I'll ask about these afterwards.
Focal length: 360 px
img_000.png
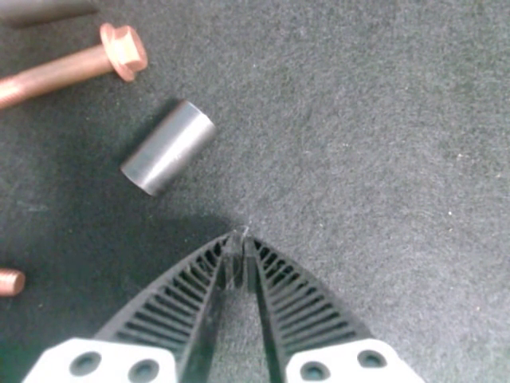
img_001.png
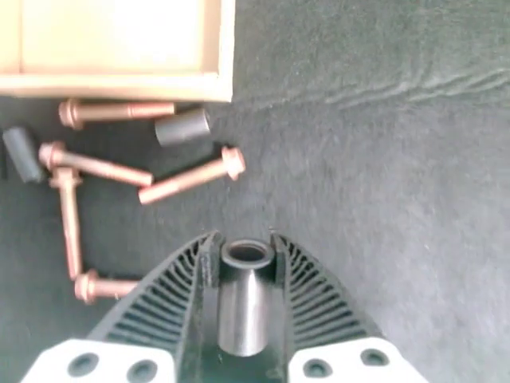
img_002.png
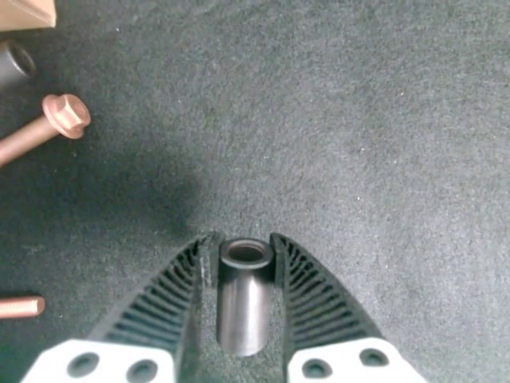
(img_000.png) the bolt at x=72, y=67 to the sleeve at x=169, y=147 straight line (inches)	2
